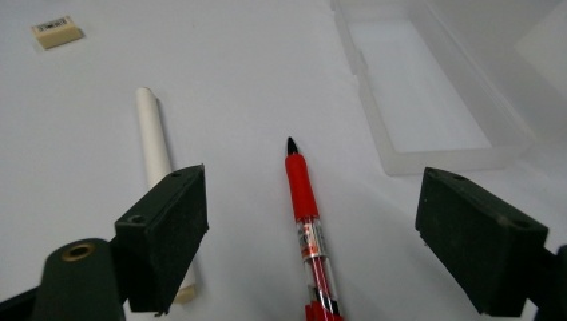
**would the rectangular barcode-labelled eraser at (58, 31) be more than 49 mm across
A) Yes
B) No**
B)

